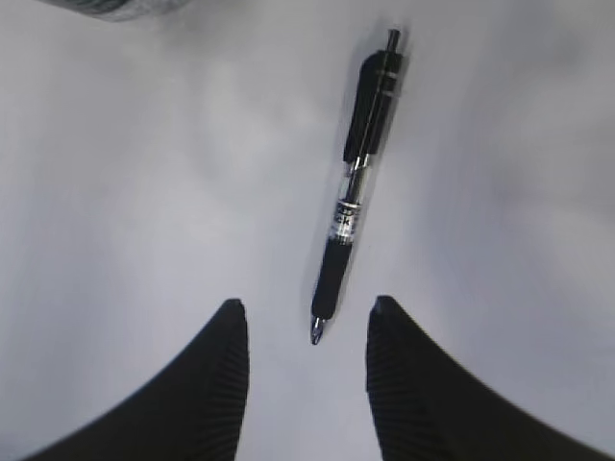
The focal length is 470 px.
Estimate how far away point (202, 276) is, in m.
0.247
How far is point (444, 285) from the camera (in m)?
0.214
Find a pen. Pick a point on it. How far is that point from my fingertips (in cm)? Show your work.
Where the fingertips would meet: at (305, 310), depth ≈ 12.1 cm
Pen: at (379, 76), depth ≈ 19.6 cm
Forward = object depth − fingertip depth = 19.6 − 12.1 = 7.5 cm
Right of the fingertips ≈ 3.0 cm
Down from the fingertips ≈ -8.2 cm
Straight-line distance = √(forward² + right² + down²) = √(7.5² + 3.0² + (-8.2)²) = 11.5 cm
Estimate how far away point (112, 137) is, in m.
0.245
